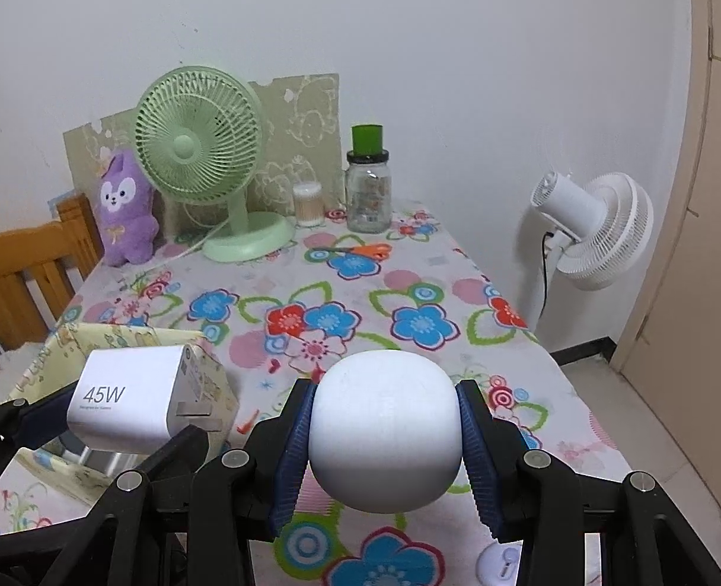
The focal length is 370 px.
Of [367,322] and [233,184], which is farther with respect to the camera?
[233,184]

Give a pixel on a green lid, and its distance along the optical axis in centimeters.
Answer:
(367, 139), 55.4 centimeters

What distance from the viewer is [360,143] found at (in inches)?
22.04

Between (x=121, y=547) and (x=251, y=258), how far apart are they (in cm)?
56.2

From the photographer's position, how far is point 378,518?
23.9 centimetres

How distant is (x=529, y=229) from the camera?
862 millimetres

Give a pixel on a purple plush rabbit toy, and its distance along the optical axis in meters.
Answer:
(125, 214), 0.559 meters

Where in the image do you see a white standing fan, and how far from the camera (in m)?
[596,223], 0.641 m

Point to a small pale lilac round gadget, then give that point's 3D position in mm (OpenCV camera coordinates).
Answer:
[498,564], at (94, 191, 190)

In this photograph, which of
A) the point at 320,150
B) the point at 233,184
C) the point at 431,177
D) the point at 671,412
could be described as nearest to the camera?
the point at 233,184

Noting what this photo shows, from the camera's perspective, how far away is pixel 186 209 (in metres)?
0.680

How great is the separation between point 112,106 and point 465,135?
73.4 centimetres

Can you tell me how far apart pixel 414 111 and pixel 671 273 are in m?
0.990

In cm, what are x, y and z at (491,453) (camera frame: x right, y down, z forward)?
(3.1, 3.8, 7.7)

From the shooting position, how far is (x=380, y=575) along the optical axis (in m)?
0.200

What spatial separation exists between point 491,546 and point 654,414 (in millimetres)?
1310

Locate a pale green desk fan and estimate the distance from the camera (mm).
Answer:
(199,152), 435 mm

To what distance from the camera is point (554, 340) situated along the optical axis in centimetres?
117.3

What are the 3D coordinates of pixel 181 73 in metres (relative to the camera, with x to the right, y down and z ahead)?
(-0.246, -0.293, 0.382)

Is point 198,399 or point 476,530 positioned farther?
point 476,530

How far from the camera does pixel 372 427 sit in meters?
0.099

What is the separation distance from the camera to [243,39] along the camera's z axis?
0.523 metres
